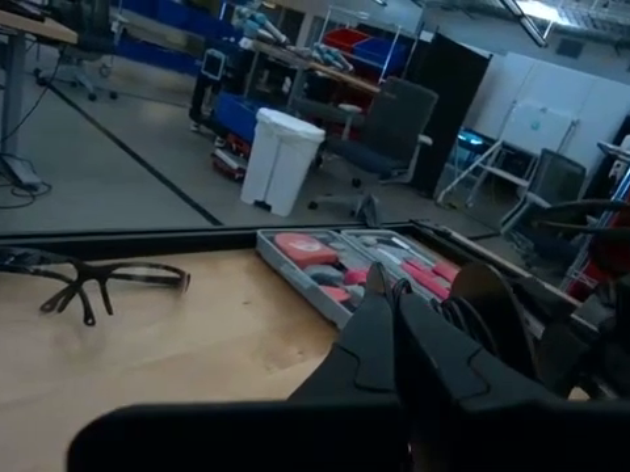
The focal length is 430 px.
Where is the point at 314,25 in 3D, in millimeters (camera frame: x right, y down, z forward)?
(2, -2514, 5100)

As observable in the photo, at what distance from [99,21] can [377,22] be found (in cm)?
287.7

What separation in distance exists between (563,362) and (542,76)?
4599mm

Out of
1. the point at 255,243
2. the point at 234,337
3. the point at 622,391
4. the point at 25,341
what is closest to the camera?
the point at 622,391

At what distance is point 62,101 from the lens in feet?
11.912

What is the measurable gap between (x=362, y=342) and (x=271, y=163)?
8.921ft

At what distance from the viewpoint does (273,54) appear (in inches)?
139.35

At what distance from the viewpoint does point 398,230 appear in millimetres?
693

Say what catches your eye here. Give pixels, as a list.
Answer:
- puck (484, 308)

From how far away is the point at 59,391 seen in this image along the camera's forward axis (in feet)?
0.791

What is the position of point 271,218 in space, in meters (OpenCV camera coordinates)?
(-0.273, -0.112, 2.763)

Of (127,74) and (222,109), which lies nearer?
(222,109)

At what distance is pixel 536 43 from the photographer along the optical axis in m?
4.145

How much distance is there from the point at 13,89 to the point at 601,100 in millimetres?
4329

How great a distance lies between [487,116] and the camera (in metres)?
4.364

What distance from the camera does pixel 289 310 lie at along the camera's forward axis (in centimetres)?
38.5

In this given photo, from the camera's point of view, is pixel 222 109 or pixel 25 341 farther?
pixel 222 109

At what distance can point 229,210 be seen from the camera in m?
2.688
